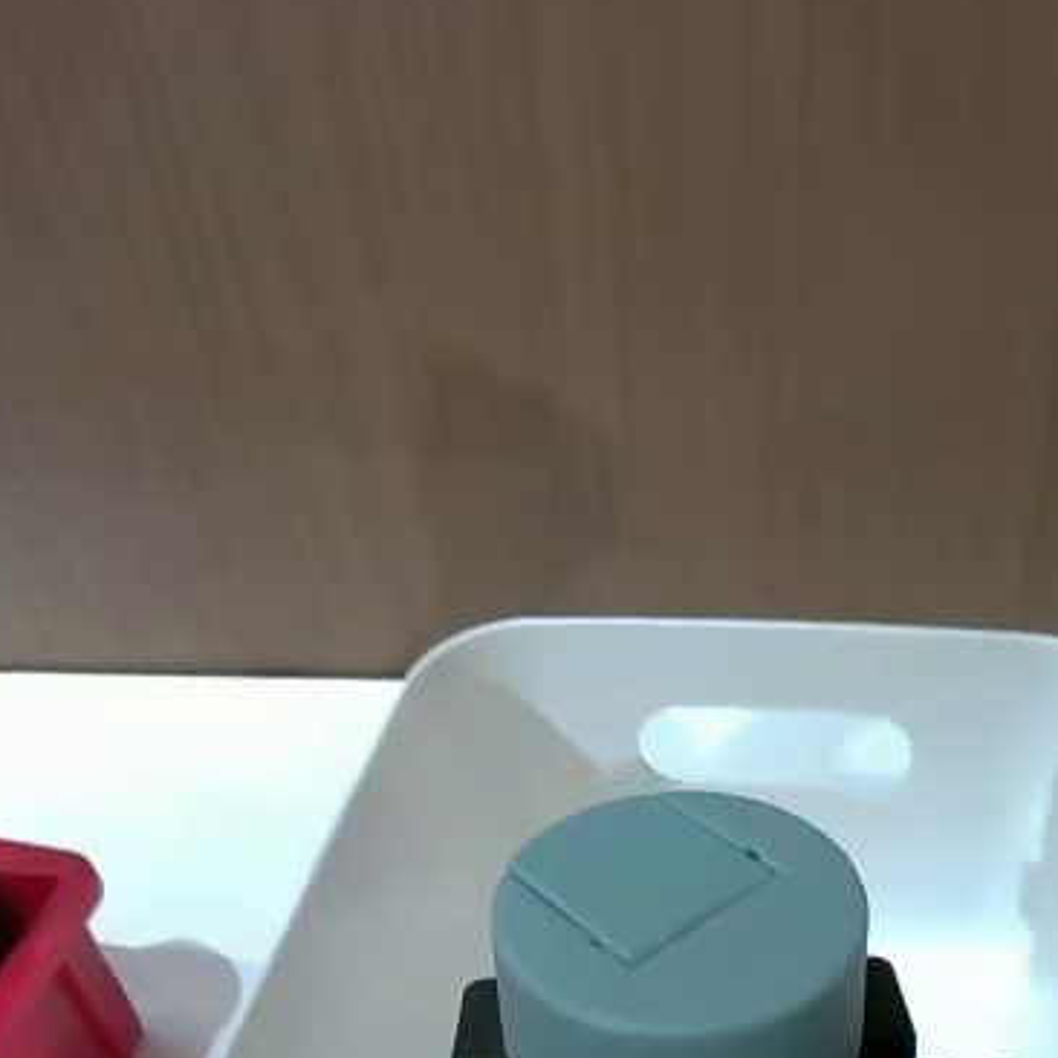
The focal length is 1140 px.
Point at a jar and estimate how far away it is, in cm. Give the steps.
Position in the image: (674, 929)
Edge pixels: (504, 1039), (864, 1008)
Span in the image = sqrt((864 - 504)^2 + (1039 - 1008)^2) = 361 px
Actual span ≈ 4.3 cm
Depth = focal length * actual span / span in the image = 1140 * 4.3 / 361 = 13.6 cm
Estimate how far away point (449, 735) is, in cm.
32.4
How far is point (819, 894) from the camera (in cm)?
14.0
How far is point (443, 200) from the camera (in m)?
0.366
